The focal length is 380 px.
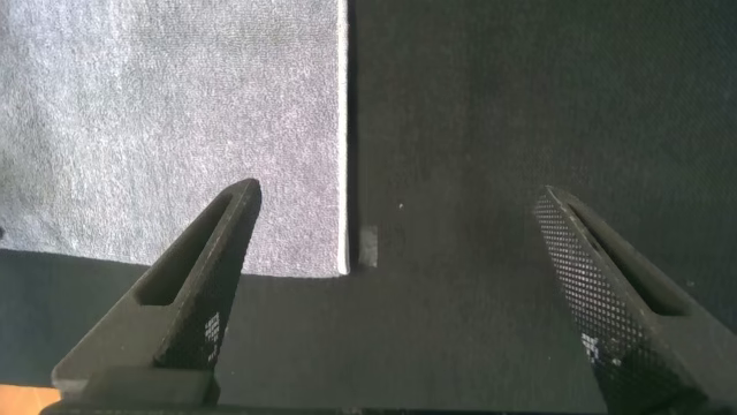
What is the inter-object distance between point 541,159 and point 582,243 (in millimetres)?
153

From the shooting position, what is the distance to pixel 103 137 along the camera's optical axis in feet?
0.959

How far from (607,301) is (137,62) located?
31.6cm

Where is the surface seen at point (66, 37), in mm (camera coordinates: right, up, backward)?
(-225, 131, -277)

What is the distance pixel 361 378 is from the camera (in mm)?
302

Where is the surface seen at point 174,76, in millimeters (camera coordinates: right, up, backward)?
(-137, 97, -267)

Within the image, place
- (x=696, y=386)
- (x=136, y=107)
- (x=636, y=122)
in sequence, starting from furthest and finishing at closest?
(x=136, y=107) > (x=636, y=122) > (x=696, y=386)

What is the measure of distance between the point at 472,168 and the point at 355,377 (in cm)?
19.0

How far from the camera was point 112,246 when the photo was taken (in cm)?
31.7

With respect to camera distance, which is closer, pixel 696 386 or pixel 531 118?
pixel 696 386

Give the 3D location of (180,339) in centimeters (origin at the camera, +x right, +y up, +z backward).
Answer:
(-3.7, -2.6, -7.5)

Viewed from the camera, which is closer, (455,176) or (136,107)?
(455,176)

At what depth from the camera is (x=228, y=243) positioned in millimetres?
99

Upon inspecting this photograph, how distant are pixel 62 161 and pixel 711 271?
0.478 m

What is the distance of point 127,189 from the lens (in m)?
0.300

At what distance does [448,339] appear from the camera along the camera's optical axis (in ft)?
0.911

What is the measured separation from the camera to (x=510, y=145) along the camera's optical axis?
0.238 meters

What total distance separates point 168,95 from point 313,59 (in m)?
0.114

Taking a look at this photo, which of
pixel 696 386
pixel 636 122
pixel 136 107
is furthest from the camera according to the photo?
pixel 136 107

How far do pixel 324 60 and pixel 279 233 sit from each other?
0.126m

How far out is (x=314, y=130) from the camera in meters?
0.256

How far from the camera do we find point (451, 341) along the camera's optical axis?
27.8 cm

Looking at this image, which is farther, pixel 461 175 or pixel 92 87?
pixel 92 87
